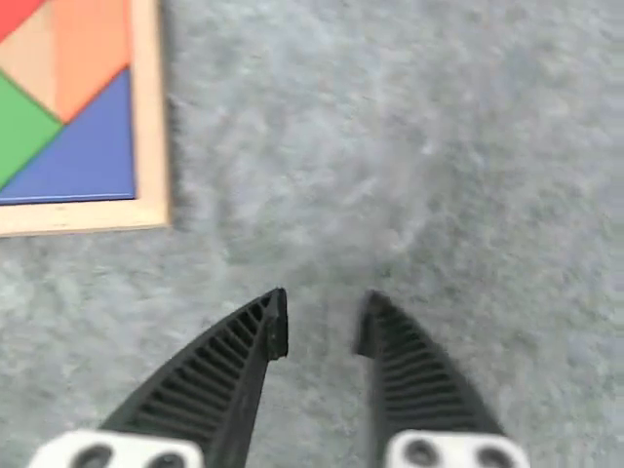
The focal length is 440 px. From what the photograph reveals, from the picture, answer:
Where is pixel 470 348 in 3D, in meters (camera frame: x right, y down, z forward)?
(0.064, 0.047, 0.174)

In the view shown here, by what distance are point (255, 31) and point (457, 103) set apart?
8.9cm

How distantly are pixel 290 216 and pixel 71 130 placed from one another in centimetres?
8.6

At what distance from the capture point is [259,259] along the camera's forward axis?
6.63 inches

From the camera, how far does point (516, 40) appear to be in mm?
193

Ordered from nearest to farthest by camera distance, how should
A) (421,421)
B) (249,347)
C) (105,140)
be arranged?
(421,421) → (249,347) → (105,140)

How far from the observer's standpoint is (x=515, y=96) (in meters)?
0.19

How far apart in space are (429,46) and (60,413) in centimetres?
20.0

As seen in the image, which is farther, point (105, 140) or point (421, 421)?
point (105, 140)

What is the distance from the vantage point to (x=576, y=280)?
0.603 ft

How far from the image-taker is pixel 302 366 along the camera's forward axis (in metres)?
0.17

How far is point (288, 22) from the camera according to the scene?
0.18 meters

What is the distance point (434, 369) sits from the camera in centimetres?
9.8

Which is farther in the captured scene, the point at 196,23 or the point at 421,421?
the point at 196,23

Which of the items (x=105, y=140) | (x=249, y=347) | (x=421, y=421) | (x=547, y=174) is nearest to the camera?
(x=421, y=421)

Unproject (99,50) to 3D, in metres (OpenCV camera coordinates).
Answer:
(-0.078, -0.067, 0.167)

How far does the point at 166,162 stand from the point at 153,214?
0.86 inches

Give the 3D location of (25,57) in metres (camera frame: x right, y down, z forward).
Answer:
(-0.105, -0.064, 0.166)

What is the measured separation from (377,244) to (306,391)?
0.202 ft

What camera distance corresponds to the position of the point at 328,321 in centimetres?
16.8

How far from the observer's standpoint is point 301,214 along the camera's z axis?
0.566ft

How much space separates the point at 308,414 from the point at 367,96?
0.13 m

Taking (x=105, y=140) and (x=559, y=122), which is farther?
(x=559, y=122)
